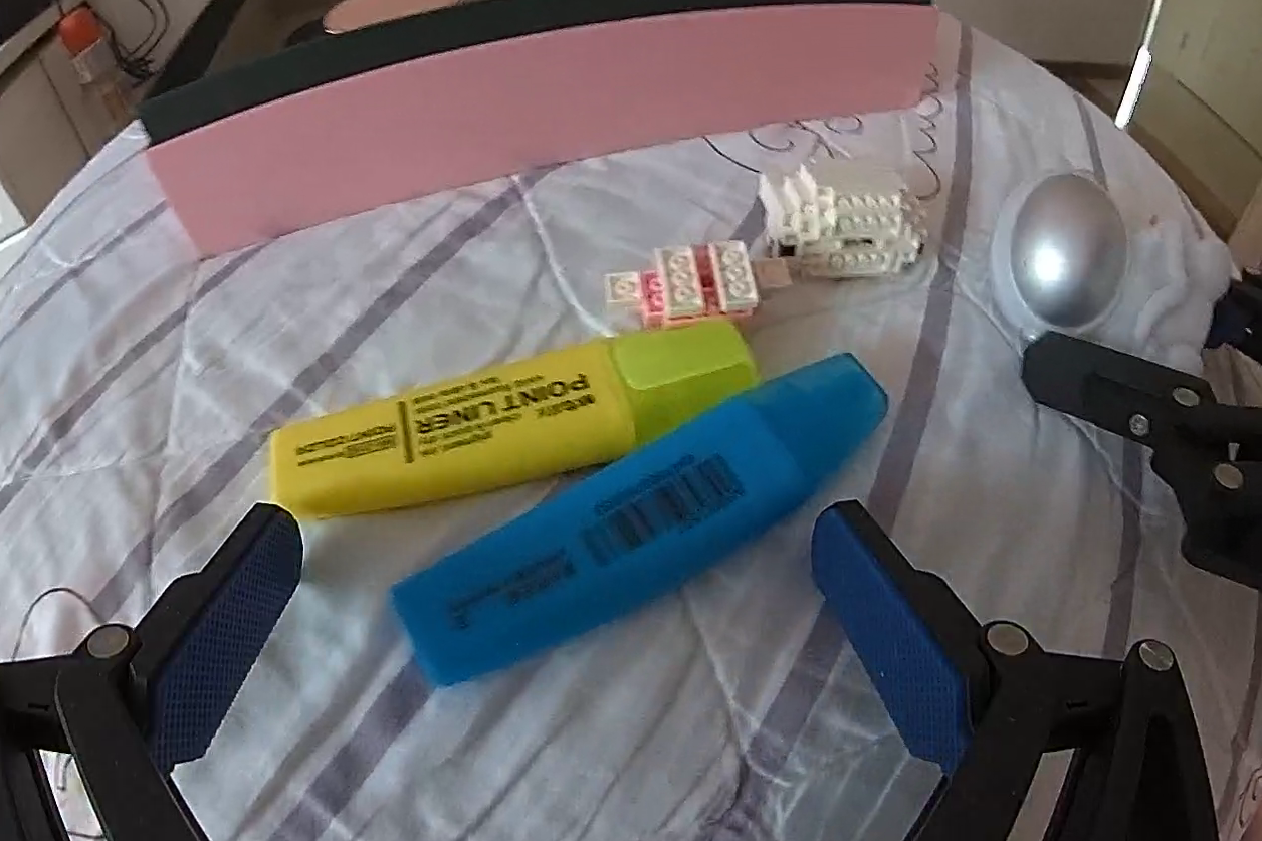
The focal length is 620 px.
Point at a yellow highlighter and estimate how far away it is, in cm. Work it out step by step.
Location: (586, 405)
Endpoints: (497, 366), (525, 480)
Span in pixels = sqrt((525 - 497)**2 + (480 - 366)**2) = 117 px
Physical span ~ 2.4 cm
Distance = focal length * physical span / span in pixels = 620 * 2.4 / 117 = 12.7 cm
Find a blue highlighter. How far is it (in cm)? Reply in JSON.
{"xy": [669, 509], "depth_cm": 10.1}
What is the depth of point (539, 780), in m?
0.082
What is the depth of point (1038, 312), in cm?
11.9
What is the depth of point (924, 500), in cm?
10.8
